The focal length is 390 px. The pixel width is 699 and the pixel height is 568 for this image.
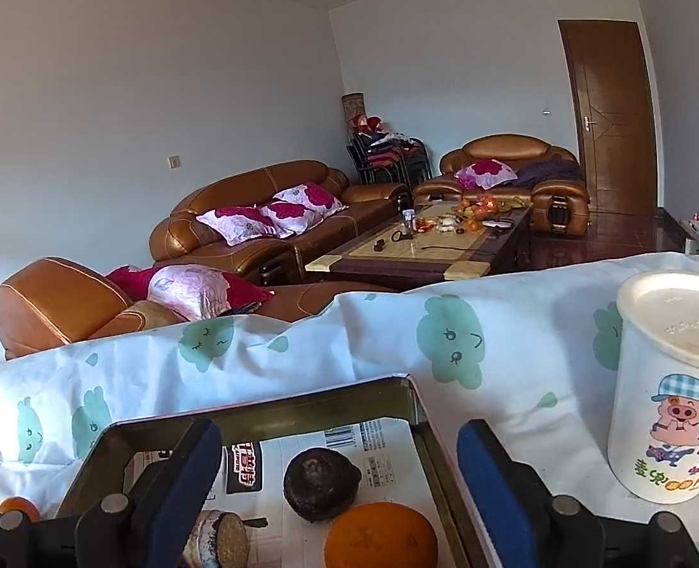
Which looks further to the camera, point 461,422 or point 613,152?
point 613,152

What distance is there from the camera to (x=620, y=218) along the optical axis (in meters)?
3.295

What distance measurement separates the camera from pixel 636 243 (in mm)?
2637

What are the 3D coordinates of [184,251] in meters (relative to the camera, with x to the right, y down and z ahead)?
(-1.036, -0.218, 2.311)

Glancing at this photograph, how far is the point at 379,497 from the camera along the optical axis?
7.27 inches

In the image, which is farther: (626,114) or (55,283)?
(626,114)

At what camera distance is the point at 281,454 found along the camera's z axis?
0.720 feet

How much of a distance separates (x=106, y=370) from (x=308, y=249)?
2129mm

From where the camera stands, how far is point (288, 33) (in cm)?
351.5

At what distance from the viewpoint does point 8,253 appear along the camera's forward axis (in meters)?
1.619

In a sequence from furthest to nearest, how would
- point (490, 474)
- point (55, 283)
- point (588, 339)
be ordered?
1. point (55, 283)
2. point (588, 339)
3. point (490, 474)

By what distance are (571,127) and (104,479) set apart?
4359 millimetres

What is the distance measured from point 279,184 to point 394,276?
6.435ft

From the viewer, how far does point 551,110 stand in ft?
11.058

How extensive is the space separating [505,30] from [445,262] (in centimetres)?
340.1

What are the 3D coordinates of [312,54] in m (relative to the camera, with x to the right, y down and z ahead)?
(-0.387, -2.599, 3.854)

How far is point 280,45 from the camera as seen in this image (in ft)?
11.252
